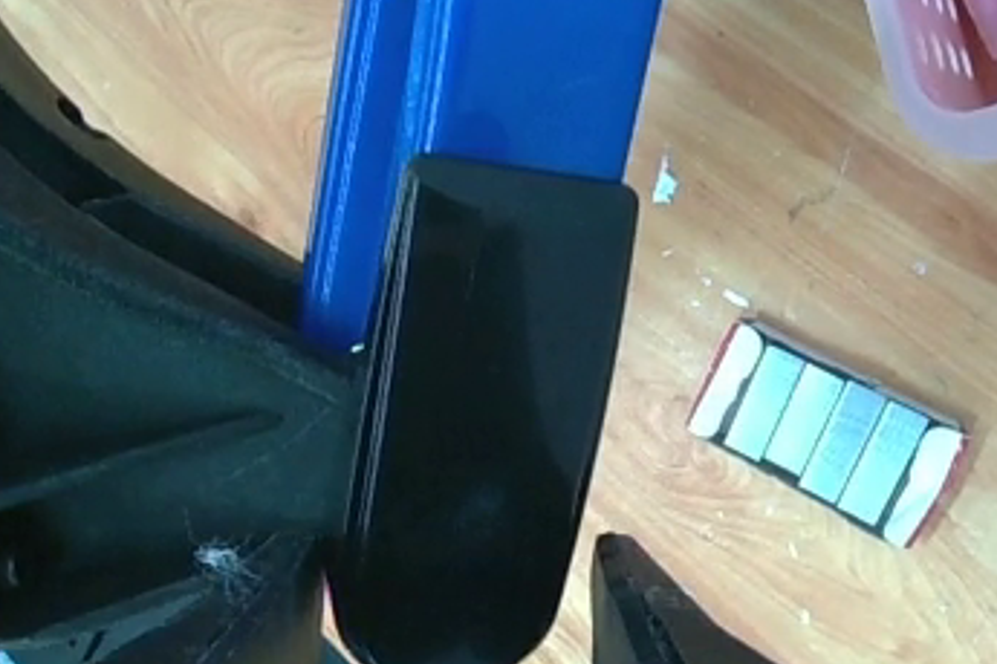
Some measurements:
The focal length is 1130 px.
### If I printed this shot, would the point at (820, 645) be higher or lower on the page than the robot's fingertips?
lower

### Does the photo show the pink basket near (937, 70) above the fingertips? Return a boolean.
true

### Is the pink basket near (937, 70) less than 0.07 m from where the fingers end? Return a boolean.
false

